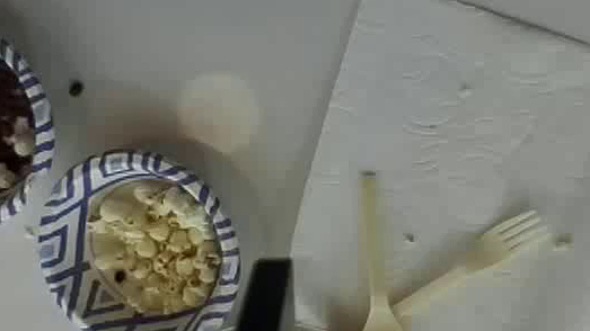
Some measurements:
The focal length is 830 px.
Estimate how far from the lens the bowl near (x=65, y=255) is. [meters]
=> 0.614
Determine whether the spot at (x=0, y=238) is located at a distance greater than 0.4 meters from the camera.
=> yep
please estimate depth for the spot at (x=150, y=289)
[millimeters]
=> 618
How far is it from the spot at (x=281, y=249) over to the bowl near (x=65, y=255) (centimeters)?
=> 15.8
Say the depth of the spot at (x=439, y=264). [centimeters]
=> 55.6
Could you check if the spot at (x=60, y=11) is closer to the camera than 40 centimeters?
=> nope
